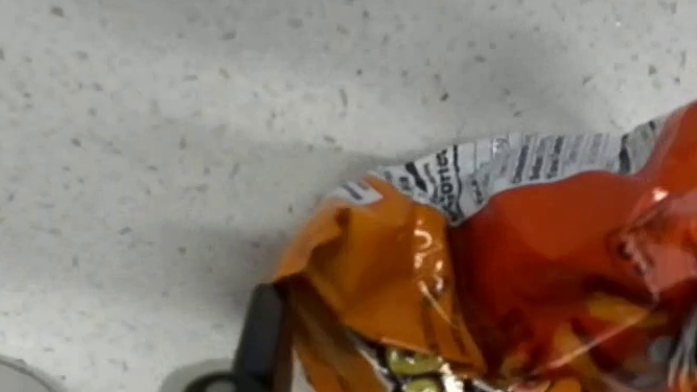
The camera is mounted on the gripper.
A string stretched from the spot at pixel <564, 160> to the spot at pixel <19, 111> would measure 124 millimeters.
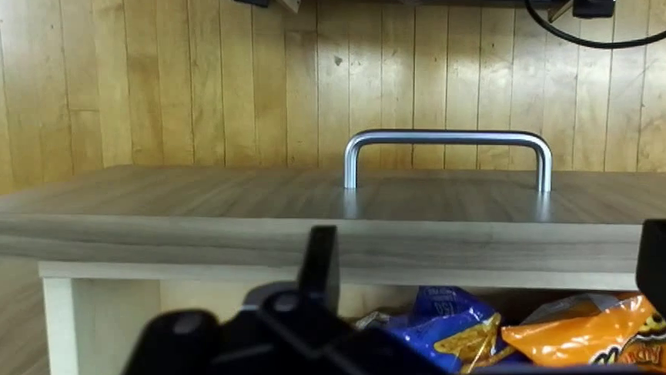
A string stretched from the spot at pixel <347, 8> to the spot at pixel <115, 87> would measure 425 millimeters.
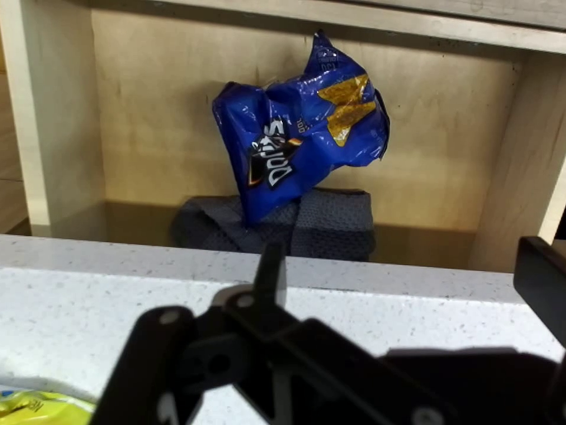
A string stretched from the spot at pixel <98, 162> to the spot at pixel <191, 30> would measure 135 millimeters.
